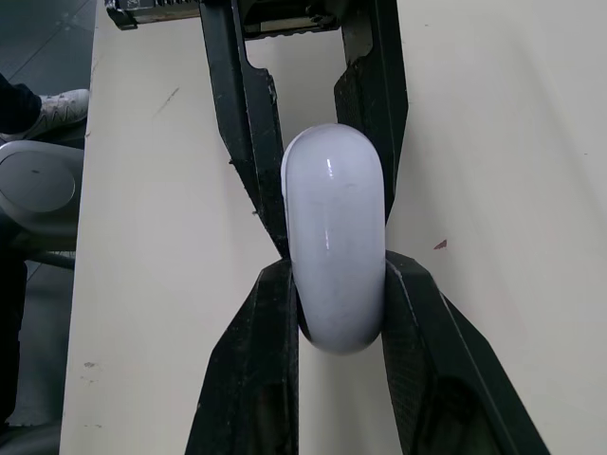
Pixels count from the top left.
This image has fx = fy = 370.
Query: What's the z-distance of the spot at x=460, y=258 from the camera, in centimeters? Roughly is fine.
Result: 16 cm.
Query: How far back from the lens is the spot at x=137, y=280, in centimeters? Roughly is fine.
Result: 16 cm.
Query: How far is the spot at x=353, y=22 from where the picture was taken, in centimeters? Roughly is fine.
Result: 10 cm.
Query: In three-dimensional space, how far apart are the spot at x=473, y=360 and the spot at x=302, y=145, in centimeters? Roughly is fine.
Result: 5 cm.
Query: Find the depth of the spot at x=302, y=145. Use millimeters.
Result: 76 mm.
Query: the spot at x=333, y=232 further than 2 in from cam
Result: Yes.
